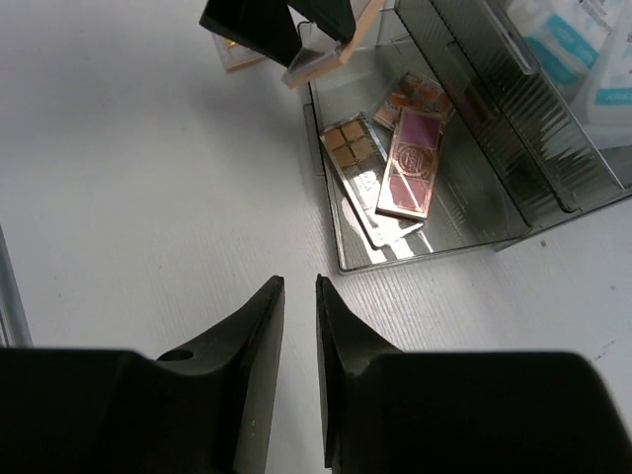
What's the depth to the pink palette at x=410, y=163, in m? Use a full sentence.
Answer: In camera coordinates, the pink palette at x=410, y=163 has a depth of 0.359 meters.
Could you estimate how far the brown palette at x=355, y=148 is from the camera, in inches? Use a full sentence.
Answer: From the lens, the brown palette at x=355, y=148 is about 15.0 inches away.
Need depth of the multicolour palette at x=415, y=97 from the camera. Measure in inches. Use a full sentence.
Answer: From the viewpoint of this photo, the multicolour palette at x=415, y=97 is 15.2 inches away.
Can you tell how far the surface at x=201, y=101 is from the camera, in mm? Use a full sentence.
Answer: The distance from the camera to the surface at x=201, y=101 is 406 millimeters.
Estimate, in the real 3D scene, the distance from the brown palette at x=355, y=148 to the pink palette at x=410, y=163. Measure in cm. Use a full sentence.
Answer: The brown palette at x=355, y=148 and the pink palette at x=410, y=163 are 5.7 centimeters apart.
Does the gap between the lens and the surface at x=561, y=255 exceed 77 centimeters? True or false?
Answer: false
